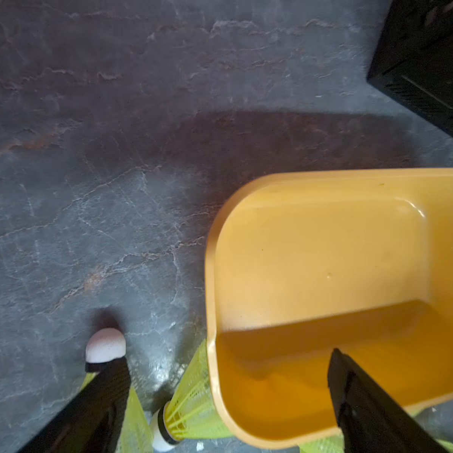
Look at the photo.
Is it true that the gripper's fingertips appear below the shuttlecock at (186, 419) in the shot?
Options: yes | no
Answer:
no
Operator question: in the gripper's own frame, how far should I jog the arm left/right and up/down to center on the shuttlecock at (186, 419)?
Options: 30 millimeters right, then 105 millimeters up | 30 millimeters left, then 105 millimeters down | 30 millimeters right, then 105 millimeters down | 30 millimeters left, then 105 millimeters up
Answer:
30 millimeters left, then 105 millimeters down
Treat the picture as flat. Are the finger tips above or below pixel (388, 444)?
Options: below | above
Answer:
above
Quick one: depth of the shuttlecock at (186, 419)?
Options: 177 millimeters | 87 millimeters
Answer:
177 millimeters
